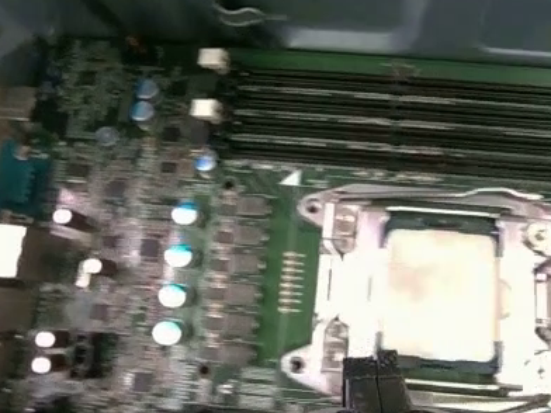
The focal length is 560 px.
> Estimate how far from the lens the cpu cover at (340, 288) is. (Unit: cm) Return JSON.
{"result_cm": 20}
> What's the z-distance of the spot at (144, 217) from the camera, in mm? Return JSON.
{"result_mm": 214}
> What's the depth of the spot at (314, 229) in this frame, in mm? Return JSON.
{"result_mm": 205}
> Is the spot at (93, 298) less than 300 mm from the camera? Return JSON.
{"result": true}
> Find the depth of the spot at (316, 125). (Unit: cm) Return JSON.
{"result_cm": 21}
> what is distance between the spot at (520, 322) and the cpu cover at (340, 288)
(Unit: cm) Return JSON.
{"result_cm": 6}
